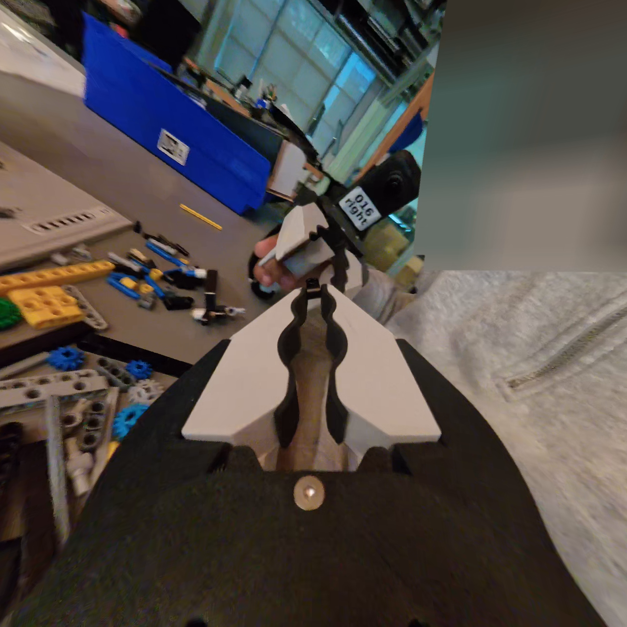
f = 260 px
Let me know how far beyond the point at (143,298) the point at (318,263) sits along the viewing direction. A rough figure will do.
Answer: 0.06 m
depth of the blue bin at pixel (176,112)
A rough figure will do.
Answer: 0.38 m
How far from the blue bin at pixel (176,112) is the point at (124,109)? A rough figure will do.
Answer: 0.08 m
